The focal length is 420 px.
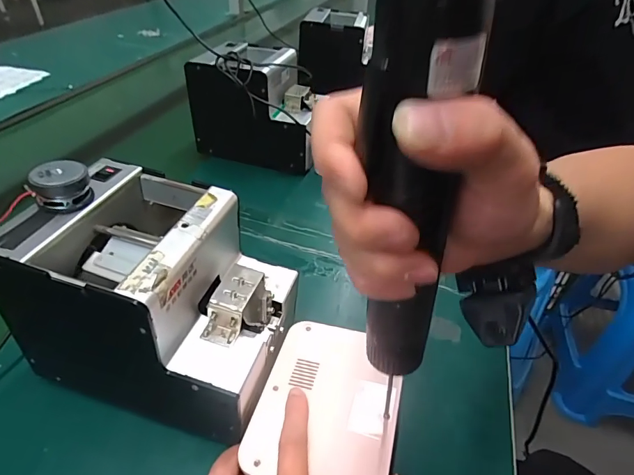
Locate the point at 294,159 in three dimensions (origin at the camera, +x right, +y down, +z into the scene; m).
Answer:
(-0.034, -0.117, 0.620)

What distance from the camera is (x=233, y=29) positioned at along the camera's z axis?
1418 millimetres

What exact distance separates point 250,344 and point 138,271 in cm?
9.6

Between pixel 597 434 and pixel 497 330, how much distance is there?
49.68 inches

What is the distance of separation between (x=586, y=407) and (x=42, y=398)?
1242mm

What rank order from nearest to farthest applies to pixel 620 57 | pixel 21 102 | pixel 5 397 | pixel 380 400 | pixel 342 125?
pixel 342 125, pixel 380 400, pixel 5 397, pixel 620 57, pixel 21 102

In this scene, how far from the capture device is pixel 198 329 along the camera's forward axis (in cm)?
30.2

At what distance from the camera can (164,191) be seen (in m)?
0.34

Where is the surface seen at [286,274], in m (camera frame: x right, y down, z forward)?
(-0.026, 0.032, 0.359)

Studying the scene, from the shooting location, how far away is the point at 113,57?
108.1 centimetres

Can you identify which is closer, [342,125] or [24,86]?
[342,125]

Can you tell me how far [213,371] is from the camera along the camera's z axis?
0.28 meters

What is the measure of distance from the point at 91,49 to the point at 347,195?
1173mm

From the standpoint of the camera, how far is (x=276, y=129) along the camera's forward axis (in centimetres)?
59.6

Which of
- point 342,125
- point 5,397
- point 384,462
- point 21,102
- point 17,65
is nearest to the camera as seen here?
point 342,125

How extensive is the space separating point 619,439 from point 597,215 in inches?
46.09

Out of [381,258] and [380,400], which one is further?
[380,400]

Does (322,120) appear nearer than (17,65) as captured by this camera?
Yes

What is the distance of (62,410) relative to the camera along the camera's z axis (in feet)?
1.07

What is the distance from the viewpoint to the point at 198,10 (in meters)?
1.54

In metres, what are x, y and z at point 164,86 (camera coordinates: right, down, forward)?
(-0.383, -0.380, 1.044)

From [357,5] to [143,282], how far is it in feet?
8.42

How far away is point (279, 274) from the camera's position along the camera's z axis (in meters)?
0.36
